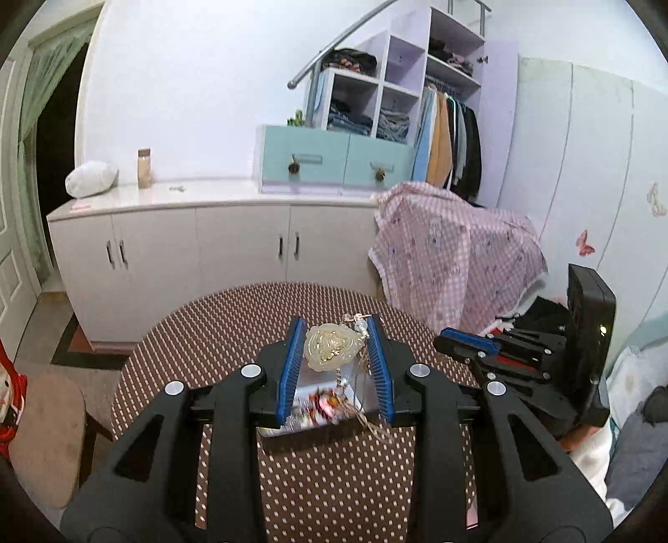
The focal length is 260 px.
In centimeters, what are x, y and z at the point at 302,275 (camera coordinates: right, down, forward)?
(-14.7, 7.5, 115.3)

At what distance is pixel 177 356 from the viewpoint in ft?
1.063

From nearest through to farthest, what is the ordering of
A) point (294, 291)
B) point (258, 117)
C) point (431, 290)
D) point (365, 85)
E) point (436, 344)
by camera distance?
point (436, 344), point (294, 291), point (431, 290), point (365, 85), point (258, 117)

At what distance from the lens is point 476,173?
1.275 metres

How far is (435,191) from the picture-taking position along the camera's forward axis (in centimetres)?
116.8

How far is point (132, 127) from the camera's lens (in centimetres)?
90.2

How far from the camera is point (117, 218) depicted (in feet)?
2.354

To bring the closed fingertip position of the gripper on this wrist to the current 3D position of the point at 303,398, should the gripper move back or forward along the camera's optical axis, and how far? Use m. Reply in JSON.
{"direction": "forward", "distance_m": 0.179}

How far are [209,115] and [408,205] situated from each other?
1082 millimetres

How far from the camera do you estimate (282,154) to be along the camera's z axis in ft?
3.195

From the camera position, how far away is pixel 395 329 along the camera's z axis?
1.537 feet

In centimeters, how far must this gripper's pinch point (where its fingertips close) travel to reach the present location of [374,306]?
41.2

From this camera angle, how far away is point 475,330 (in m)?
1.059

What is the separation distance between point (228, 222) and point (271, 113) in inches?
26.73

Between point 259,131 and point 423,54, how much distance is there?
0.941m

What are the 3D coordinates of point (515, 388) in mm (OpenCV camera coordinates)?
(124, 89, 128)

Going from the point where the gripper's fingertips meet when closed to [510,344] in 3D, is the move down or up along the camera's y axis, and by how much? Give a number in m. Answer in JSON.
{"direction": "down", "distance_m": 0.042}

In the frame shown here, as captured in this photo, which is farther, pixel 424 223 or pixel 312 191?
pixel 312 191

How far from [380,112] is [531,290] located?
1.236 meters

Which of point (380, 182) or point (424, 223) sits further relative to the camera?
point (380, 182)

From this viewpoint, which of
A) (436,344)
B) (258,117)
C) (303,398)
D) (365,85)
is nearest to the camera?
(436,344)

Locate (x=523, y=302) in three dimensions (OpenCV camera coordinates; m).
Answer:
(1.052, 0.247, 1.152)

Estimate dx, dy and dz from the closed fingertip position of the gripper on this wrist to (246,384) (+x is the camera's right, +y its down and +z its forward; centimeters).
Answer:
(-2.6, 0.3, -6.4)

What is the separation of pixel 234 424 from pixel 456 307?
918mm

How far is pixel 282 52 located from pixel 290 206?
0.895 metres

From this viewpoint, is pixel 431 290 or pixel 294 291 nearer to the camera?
pixel 294 291

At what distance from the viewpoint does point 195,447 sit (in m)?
0.050
